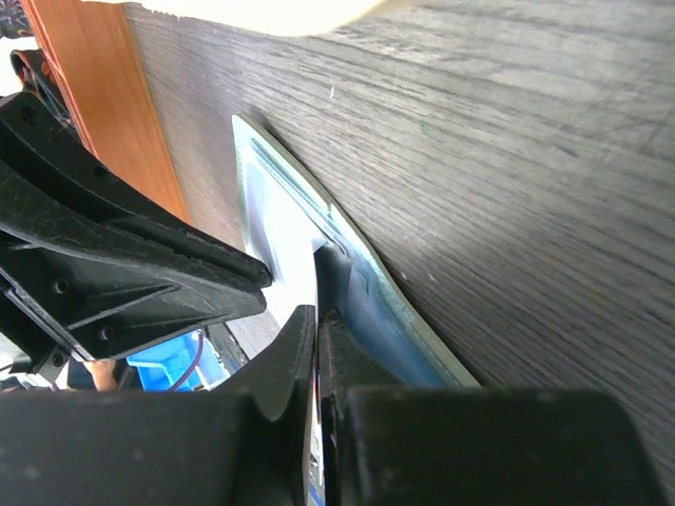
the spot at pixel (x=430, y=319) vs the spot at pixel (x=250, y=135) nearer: The spot at pixel (x=430, y=319).
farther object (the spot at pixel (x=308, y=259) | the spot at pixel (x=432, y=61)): The spot at pixel (x=308, y=259).
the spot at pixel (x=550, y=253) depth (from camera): 78 millimetres.
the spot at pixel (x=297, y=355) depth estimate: 97 millimetres.
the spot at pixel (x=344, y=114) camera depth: 116 millimetres.
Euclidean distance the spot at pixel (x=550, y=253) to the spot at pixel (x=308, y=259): 90 millimetres.
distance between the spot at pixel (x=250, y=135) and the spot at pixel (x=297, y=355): 94 millimetres.
